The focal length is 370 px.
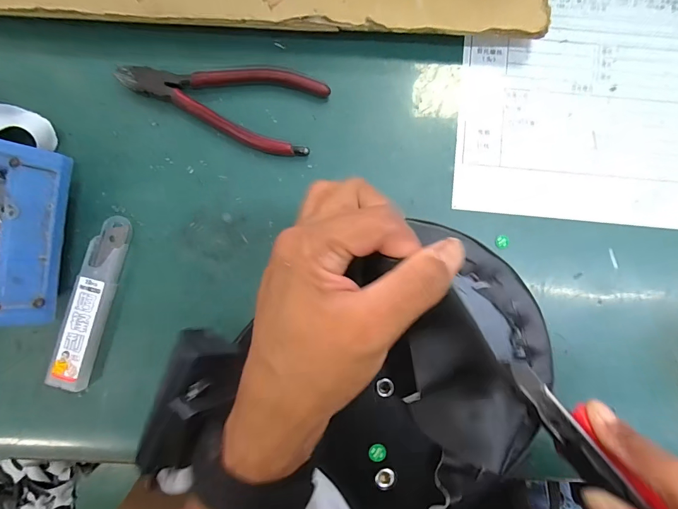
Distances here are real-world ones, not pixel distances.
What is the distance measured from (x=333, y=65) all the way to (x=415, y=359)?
0.225 m

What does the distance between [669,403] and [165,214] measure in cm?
39.7

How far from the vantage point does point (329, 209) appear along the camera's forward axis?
0.171 metres

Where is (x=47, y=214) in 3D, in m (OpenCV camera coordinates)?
(-0.198, -0.027, 0.250)

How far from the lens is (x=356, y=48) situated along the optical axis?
0.926ft

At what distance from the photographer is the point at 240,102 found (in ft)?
0.926

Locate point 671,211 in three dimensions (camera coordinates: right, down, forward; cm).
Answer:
(24.8, -3.2, 27.6)

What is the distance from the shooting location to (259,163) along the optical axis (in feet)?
0.927

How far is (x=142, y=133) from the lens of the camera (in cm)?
28.5

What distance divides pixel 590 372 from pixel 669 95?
219 mm

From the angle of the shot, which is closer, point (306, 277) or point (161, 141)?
point (306, 277)

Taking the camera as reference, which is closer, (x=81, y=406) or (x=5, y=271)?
(x=5, y=271)

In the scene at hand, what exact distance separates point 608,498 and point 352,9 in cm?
33.5

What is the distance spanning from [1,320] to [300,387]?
227mm

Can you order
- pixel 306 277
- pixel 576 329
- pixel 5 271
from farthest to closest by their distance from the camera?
1. pixel 576 329
2. pixel 5 271
3. pixel 306 277

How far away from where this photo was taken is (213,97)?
0.924 ft

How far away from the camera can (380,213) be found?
14.8 cm

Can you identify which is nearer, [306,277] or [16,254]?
[306,277]

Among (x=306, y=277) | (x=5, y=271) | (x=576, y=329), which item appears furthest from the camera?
(x=576, y=329)

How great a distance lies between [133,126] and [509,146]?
0.288 m

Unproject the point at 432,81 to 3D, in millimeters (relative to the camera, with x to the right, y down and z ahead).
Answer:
(72, -135, 287)

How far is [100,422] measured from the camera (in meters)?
0.272

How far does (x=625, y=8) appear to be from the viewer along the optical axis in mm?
286
